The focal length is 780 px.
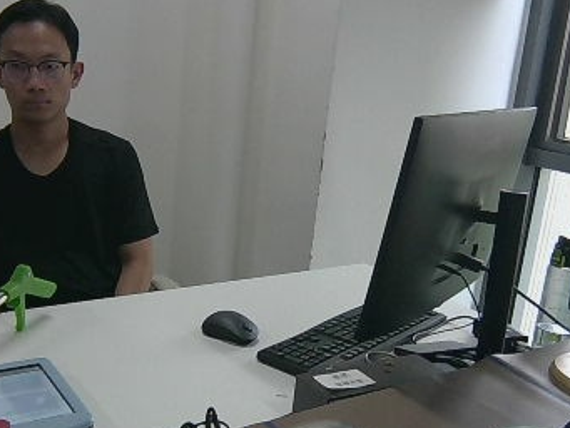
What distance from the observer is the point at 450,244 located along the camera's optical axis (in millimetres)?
1206

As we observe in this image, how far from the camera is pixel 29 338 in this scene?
4.250ft

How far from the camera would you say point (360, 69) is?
2500 mm

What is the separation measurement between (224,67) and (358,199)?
66.3 centimetres

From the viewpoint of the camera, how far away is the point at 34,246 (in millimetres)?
1766

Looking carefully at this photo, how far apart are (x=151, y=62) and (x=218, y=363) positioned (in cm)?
179.2

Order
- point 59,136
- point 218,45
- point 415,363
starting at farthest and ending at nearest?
point 218,45, point 59,136, point 415,363

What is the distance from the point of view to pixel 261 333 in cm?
142.0

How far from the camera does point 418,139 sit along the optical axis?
98.5 centimetres

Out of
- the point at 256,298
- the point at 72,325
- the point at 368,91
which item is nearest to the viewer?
the point at 72,325

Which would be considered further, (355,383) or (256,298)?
(256,298)

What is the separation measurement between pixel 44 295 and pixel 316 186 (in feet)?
4.23

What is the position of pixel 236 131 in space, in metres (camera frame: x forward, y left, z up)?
(2.748, 0.171, 0.290)

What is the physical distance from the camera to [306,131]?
252.6 cm

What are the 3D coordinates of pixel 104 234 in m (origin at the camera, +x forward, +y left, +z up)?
(1.837, 0.428, -0.050)

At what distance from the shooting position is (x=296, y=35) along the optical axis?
2.52m

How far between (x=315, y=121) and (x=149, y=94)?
2.318ft

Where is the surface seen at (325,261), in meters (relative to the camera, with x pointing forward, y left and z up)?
(2.613, -0.135, -0.161)

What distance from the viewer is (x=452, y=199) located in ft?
3.78

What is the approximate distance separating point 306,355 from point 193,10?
185.1 centimetres

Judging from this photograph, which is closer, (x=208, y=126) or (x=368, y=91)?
(x=368, y=91)

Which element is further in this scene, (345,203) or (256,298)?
(345,203)

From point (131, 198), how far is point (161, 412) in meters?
0.85
